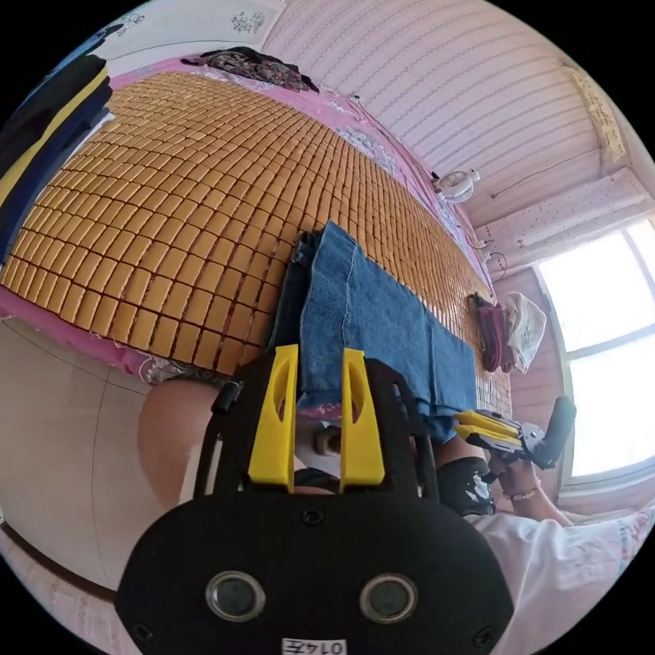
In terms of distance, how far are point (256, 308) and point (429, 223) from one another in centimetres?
98.1

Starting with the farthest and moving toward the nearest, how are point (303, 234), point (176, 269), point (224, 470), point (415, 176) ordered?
point (415, 176), point (303, 234), point (176, 269), point (224, 470)

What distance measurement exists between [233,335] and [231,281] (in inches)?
3.06

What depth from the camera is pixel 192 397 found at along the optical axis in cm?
21.7

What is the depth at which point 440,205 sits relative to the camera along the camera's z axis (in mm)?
1256

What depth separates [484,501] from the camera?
1.103ft

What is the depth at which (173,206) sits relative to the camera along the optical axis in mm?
252

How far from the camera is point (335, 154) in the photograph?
60.9cm

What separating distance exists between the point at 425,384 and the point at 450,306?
18.63 inches

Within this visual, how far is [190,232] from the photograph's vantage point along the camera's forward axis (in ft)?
0.855

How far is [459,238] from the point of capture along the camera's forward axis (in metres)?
1.254

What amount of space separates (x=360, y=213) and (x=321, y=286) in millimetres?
380

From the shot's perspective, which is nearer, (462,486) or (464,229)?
(462,486)

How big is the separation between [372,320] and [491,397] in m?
0.931

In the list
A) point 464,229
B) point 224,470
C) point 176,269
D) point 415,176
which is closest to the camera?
point 224,470

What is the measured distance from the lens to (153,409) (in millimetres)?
191

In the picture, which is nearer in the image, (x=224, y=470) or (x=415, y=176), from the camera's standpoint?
(x=224, y=470)

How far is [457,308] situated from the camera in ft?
2.577

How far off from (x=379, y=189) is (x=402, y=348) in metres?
0.629

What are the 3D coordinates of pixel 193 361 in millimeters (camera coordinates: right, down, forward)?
(-162, 39, 228)

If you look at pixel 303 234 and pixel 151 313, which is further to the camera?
pixel 303 234

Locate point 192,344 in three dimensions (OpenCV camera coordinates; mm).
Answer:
(-165, 18, 231)

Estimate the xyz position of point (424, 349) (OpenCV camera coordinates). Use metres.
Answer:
(0.215, 0.046, 0.447)
